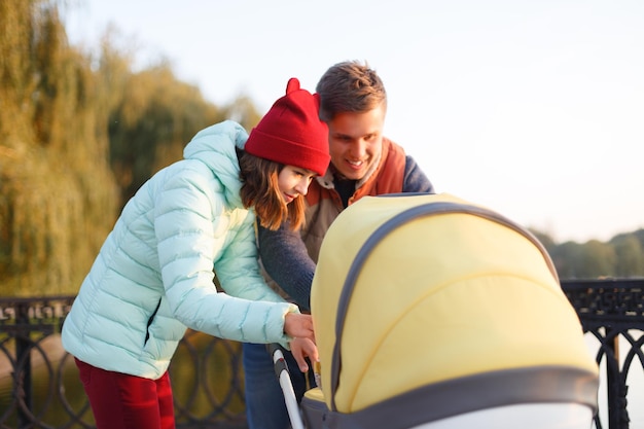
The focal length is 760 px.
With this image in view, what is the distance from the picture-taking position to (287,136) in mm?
2170

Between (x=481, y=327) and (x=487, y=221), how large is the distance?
27 cm

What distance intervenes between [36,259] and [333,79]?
6335mm

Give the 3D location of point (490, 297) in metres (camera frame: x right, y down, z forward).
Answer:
(0.32, 0.16, 1.47)

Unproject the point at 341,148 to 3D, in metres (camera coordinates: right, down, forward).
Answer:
(0.06, -0.21, 2.41)

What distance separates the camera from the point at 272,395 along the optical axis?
2.53 metres

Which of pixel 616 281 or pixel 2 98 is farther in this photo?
pixel 2 98

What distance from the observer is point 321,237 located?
260 centimetres

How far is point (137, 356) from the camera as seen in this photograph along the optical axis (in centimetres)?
221

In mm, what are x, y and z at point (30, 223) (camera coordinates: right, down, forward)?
(-2986, 95, 7828)

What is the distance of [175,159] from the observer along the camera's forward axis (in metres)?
12.3

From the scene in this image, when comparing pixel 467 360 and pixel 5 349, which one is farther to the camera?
pixel 5 349

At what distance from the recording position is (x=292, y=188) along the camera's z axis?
2227mm

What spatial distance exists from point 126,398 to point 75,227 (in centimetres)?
671

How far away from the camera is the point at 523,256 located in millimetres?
1575

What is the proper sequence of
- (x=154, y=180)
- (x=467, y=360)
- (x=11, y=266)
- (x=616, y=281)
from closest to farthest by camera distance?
1. (x=467, y=360)
2. (x=154, y=180)
3. (x=616, y=281)
4. (x=11, y=266)

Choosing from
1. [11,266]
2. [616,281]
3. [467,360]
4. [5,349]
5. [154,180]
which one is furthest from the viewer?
[11,266]

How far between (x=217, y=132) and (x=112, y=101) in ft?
26.5

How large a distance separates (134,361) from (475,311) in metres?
1.14

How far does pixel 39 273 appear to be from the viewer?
7.97 m

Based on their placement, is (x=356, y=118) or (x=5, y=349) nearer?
(x=356, y=118)

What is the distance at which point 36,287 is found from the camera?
7.93 meters

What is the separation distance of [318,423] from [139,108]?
11.1 metres
